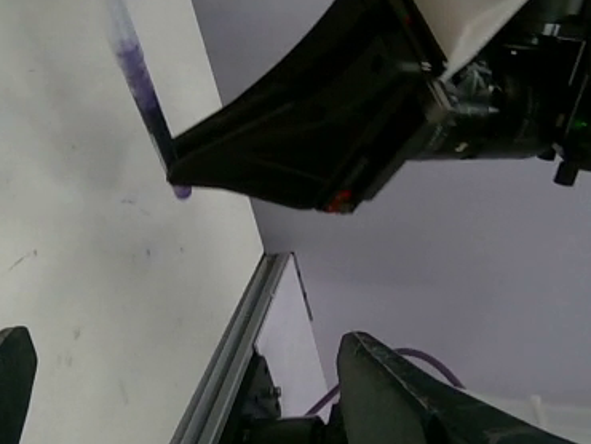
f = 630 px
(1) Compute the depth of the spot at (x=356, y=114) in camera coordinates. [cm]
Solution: 28.3
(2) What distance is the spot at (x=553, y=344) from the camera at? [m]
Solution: 0.727
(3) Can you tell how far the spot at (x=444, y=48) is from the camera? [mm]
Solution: 274
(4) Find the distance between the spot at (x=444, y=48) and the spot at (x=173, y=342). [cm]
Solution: 24.4
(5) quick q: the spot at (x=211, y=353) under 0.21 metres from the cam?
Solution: no
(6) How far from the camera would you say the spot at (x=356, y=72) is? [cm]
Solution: 27.8
